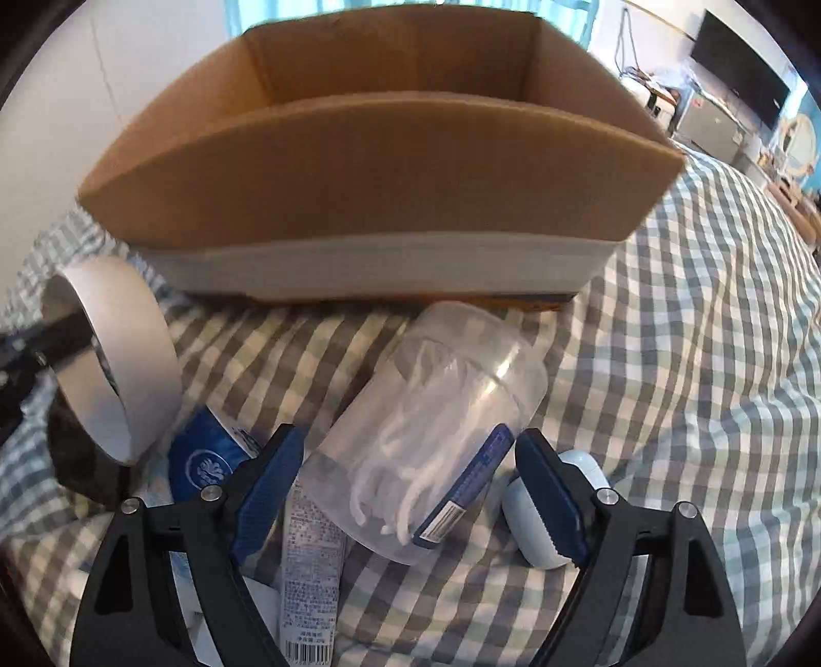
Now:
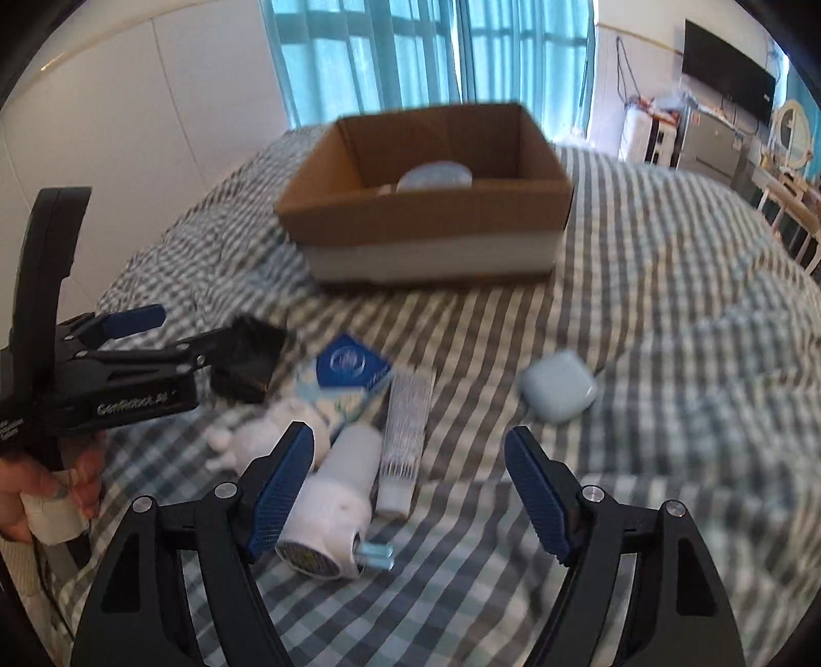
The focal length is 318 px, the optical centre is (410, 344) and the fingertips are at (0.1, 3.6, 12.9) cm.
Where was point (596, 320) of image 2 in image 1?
[630, 382]
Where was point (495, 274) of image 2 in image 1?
[483, 292]
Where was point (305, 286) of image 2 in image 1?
[169, 297]
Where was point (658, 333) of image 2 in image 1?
[704, 414]
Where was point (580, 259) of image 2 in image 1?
[611, 267]
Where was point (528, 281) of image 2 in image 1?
[532, 304]
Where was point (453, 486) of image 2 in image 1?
[387, 660]
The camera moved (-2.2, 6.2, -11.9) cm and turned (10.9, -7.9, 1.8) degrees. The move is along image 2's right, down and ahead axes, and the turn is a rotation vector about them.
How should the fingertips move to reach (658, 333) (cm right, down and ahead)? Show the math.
Match in image 1: (704, 414)
Lens distortion: too large to triangulate
Depth by eye ~ 20.5 cm
Right of the camera ~ 20.6 cm
Down from the camera ~ -1.0 cm
Offset = (right, down, depth) - fingertips = (20.6, -1.0, 20.5) - (0.1, 3.6, 12.9) = (20.5, -4.6, 7.6) cm
Would closing now pinch that exact spot? no
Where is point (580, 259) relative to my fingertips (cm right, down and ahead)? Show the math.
Match in image 1: (611, 267)
Lens distortion: noticeable, but triangulation still works here
Without the rotation = (611, 267) rotated by (-10.9, 7.9, -1.8) degrees = (669, 317)
Disparity in x = 669 - 580 = 89 px
Pixels from centre = 669 - 410 = 259 px
Depth = (focal length * move right - pixels from centre * move ahead) / disparity = (318 * (-2.2) - 259 * (-11.9)) / 89 = (-699.6 - (-3082.1)) / 89 = 2382.5 / 89 = 26.8 cm
Right of the camera ~ 16.5 cm
Down from the camera ~ -8.2 cm
Offset = (right, down, depth) - fingertips = (16.5, -8.2, 26.8) - (0.1, 3.6, 12.9) = (16.4, -11.8, 13.9) cm
Would closing now pinch that exact spot? no
